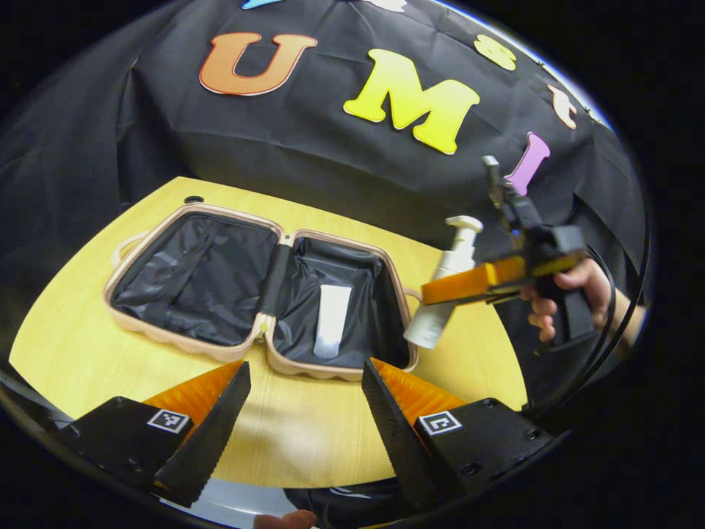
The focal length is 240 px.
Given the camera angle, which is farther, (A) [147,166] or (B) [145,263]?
(A) [147,166]

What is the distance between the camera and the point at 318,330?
0.335 metres

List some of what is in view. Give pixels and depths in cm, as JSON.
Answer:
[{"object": "open suitcase", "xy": [190, 283], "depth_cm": 25.7}, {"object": "pale wooden table", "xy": [301, 433], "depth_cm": 21.0}]

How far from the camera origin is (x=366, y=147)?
565 mm

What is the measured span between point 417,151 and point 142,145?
2.775ft

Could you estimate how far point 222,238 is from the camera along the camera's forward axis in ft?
1.167

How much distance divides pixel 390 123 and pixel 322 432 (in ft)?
2.451

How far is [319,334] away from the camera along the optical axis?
1.083ft

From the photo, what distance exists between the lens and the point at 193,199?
467 millimetres

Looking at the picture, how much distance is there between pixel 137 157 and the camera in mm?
419

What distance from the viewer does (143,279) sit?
0.696 feet

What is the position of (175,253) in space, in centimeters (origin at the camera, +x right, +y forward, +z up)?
(-26.2, 27.5, 2.1)

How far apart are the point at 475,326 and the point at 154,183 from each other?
1.105 metres

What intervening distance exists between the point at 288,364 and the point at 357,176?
1.894ft

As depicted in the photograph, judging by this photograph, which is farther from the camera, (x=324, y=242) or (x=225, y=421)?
(x=324, y=242)

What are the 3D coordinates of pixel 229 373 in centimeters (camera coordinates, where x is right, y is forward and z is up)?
(-6.8, 10.6, -7.2)

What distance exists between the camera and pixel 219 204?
509 millimetres

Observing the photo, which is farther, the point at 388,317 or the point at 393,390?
the point at 388,317
